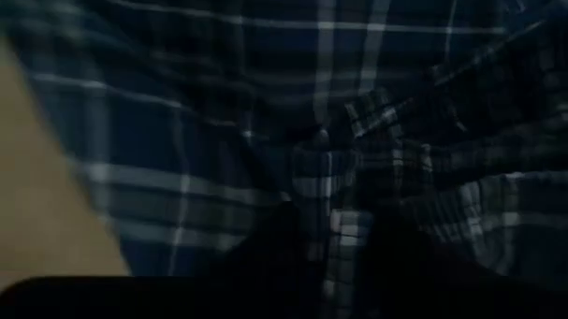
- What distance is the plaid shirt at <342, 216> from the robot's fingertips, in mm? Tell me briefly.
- About 6 mm from the plaid shirt at <342, 216>.
